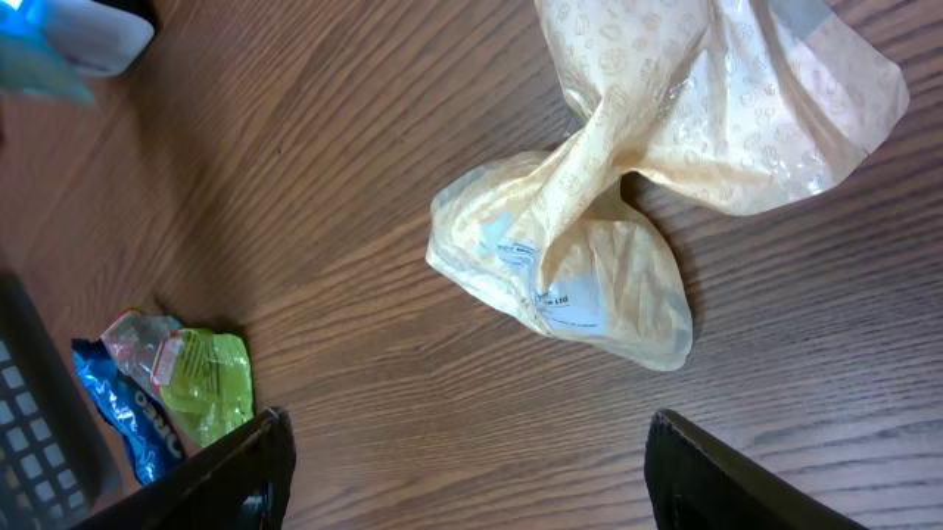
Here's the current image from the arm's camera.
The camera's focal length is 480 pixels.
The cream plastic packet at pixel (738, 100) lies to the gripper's right.
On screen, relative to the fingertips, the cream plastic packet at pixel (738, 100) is higher.
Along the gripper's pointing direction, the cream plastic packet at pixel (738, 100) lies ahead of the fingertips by 0.095 m.
